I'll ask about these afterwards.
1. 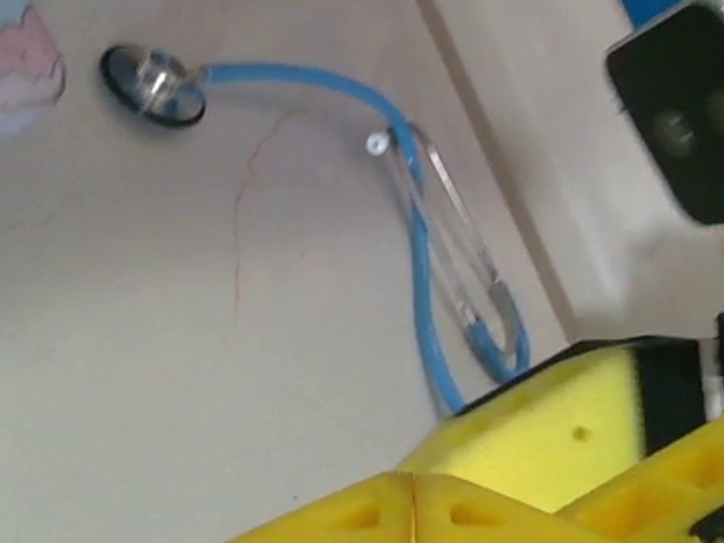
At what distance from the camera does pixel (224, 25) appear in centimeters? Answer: Roughly 40.2 cm.
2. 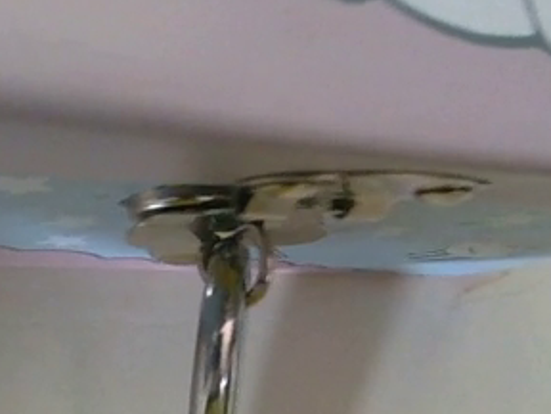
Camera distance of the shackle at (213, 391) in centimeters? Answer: Roughly 7.9 cm.
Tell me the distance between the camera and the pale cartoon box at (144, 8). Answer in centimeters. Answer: Roughly 4.3 cm.
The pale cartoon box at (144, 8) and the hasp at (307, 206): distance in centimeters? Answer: Roughly 3.4 cm.
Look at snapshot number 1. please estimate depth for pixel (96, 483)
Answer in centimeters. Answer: Roughly 25.5 cm.
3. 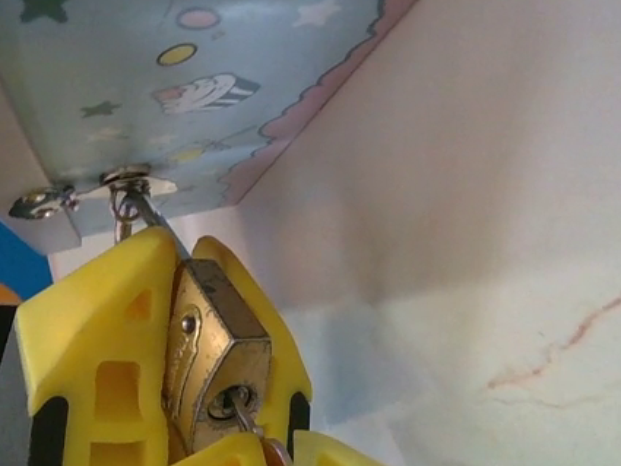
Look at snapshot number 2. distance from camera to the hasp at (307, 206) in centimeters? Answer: Roughly 7.3 cm.
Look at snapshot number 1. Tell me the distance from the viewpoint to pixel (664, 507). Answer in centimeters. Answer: Roughly 9.3 cm.
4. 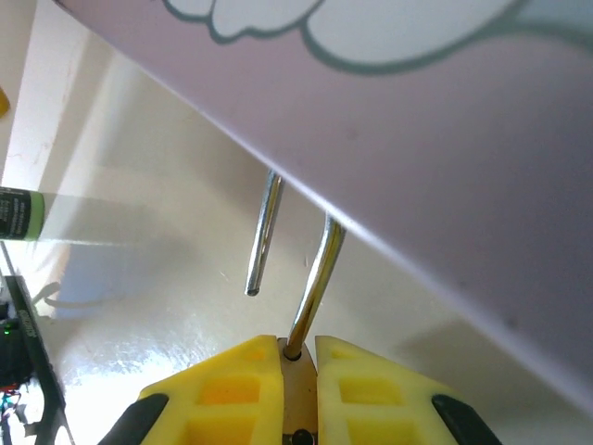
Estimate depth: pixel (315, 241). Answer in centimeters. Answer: Roughly 12.4 cm.
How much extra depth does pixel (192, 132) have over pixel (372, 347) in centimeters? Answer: Roughly 7.5 cm.
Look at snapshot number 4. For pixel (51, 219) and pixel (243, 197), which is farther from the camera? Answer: Pixel (51, 219).
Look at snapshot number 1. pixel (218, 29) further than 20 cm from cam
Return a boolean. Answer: True
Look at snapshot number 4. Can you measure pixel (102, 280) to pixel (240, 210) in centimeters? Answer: Roughly 14.3 cm.
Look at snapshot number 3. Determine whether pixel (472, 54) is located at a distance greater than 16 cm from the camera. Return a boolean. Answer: False
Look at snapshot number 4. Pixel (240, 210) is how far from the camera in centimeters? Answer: Roughly 15.2 cm.
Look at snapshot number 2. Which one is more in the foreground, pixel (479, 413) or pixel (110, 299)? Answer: Pixel (110, 299).
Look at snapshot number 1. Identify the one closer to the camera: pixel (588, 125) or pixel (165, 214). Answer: Pixel (165, 214).
